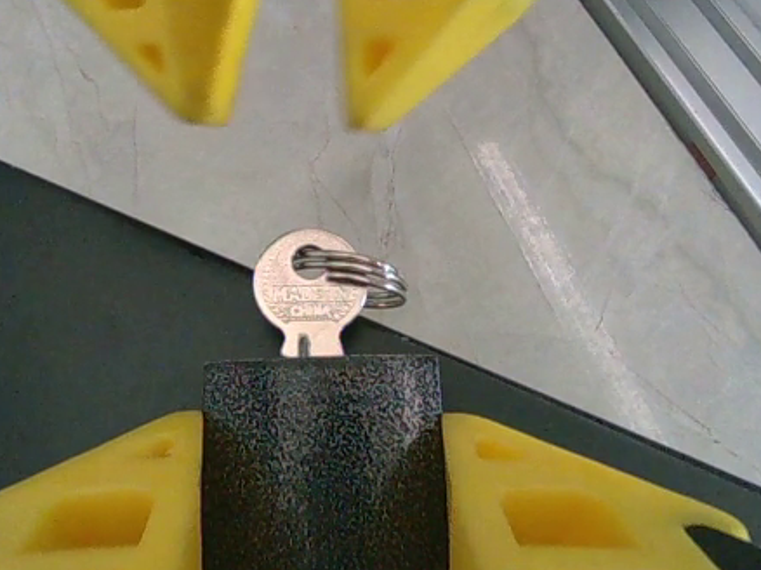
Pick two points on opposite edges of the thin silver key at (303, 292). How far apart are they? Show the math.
Real size: about 1.7 cm
Opposite edges: (256, 295), (365, 290)
Size in pixels = sqrt((365 - 256)^2 + (295 - 290)^2) = 109 px
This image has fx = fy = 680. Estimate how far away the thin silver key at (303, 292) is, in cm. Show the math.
Depth = focal length * real size / size in pixels = 680 * 1.7 / 109 = 10.6 cm
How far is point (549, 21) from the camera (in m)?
0.342
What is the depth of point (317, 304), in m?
0.103
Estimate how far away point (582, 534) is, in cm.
7.1
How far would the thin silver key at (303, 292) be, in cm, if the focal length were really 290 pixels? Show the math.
Depth = focal length * real size / size in pixels = 290 * 1.7 / 109 = 4.5 cm
